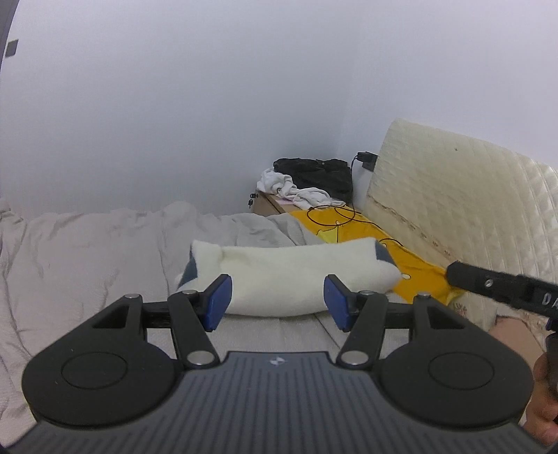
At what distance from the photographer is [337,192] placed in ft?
4.706

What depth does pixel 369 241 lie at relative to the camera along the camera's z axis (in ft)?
2.187

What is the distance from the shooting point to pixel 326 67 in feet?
4.305

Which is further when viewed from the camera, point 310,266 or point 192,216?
point 192,216

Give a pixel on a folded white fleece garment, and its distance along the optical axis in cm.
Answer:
[289, 276], 59.0 cm

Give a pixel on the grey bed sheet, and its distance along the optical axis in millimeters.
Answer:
(87, 265), 562 millimeters

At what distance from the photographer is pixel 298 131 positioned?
1438 millimetres

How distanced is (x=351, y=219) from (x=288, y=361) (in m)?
1.062

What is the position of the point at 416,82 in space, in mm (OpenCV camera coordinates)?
(621, -625, 948)

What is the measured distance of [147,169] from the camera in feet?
4.041

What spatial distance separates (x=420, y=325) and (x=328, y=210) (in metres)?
1.093

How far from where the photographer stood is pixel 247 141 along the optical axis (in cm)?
136.2

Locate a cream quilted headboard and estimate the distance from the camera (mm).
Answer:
(453, 202), 739 mm

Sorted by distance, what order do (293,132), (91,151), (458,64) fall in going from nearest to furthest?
(458,64)
(91,151)
(293,132)

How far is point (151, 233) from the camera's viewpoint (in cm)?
76.4

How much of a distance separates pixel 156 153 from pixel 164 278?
2.778ft

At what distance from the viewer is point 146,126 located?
1.139 metres

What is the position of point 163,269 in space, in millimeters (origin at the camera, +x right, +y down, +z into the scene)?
(-306, 130, 646)

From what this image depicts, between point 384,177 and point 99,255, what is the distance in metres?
1.098

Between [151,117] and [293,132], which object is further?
[293,132]
